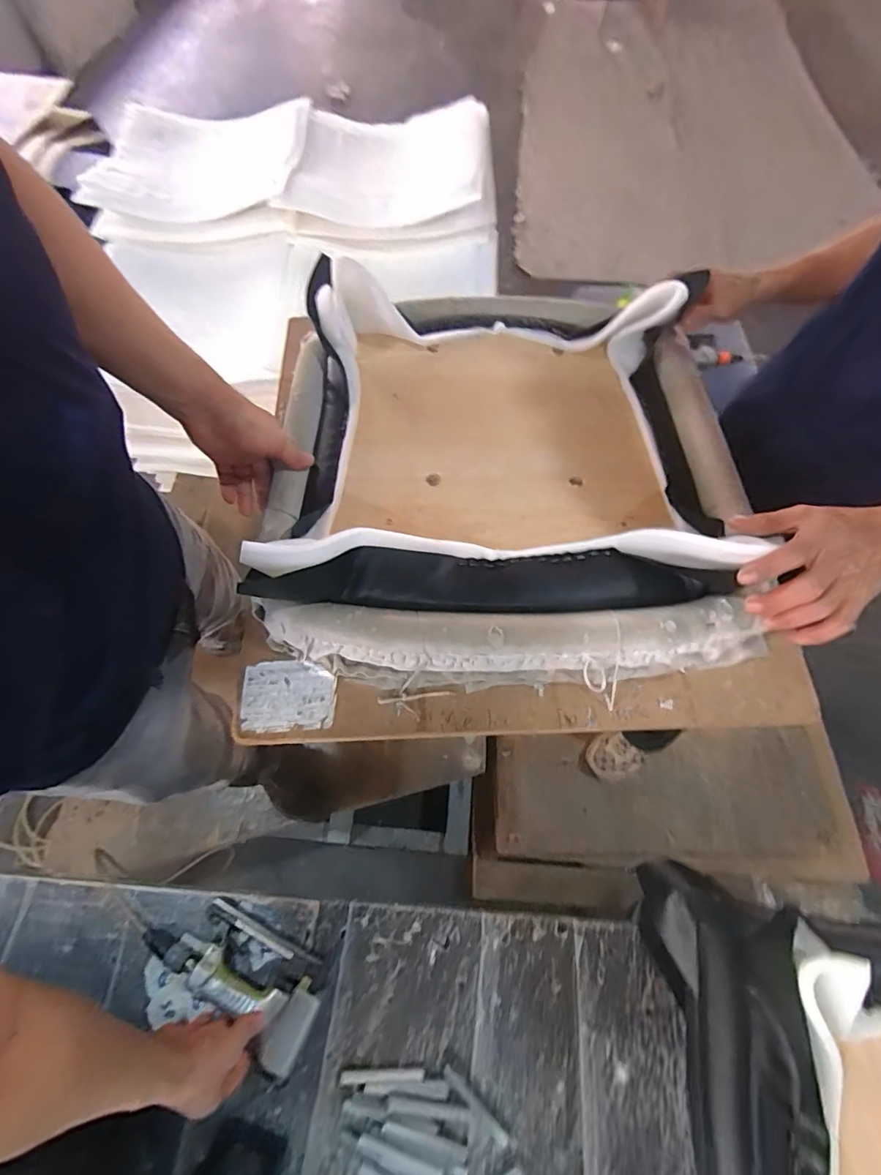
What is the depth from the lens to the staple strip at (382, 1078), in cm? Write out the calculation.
Edges: (339, 1079), (425, 1073)
Actual size parallel to the image plane ~ 10.7 cm
Size in pixels = sqrt((425 - 339)**2 + (1079 - 1073)**2) = 86 px
Focal length ~ 500 px
Depth = focal length * actual size / size in pixels = 500 * 10.7 / 86 = 62.2 cm
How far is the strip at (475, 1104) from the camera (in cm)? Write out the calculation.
Edges: (444, 1065), (507, 1148)
Actual size parallel to the image plane ~ 12.7 cm
Size in pixels = sqrt((507 - 444)**2 + (1148 - 1065)**2) = 104 px
Depth = focal length * actual size / size in pixels = 500 * 12.7 / 104 = 61.1 cm
